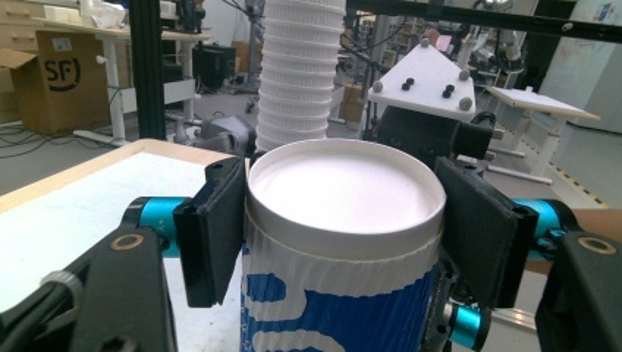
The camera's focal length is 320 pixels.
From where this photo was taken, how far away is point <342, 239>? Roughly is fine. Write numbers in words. seven centimetres
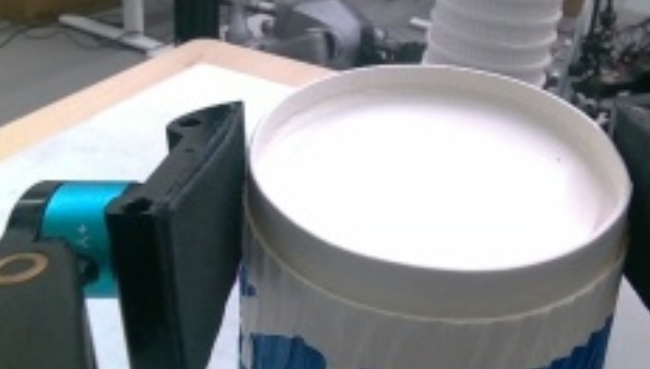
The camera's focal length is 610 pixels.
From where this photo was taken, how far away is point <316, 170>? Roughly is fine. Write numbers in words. nine centimetres
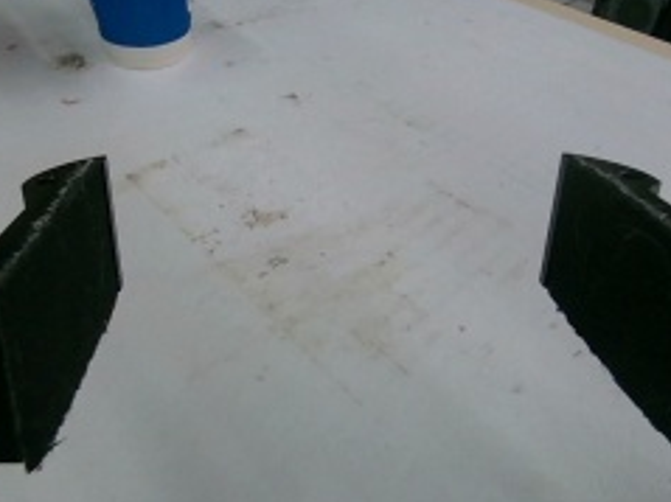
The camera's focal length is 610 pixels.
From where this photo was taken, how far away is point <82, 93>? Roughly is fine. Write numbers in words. thirty-seven centimetres
